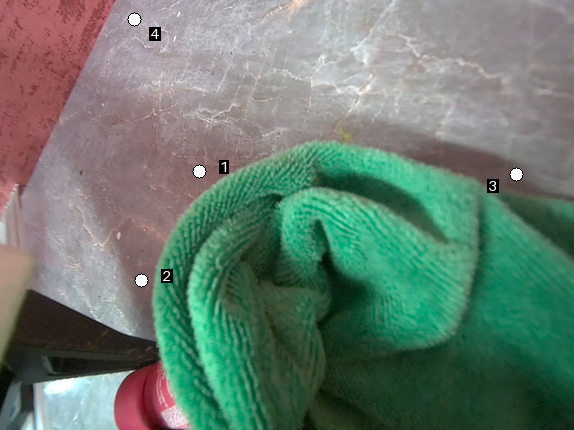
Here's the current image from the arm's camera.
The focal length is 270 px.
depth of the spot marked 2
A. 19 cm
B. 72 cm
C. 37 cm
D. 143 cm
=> A. 19 cm
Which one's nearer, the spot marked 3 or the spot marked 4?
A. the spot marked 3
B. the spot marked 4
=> A. the spot marked 3
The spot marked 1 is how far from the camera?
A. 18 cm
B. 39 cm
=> A. 18 cm
